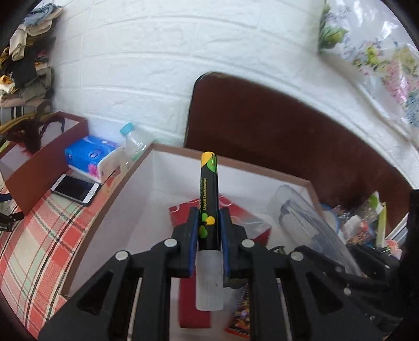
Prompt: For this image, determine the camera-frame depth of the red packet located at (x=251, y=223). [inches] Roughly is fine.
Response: approximately 9 inches

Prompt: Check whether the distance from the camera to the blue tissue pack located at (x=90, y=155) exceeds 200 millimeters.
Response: yes

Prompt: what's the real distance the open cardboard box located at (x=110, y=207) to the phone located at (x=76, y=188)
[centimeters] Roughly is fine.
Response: approximately 20 centimeters

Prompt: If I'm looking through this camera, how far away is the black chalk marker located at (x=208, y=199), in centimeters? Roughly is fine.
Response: approximately 10 centimeters

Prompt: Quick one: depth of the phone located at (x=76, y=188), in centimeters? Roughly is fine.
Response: approximately 25 centimeters

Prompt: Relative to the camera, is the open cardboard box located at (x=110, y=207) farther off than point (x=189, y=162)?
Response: no

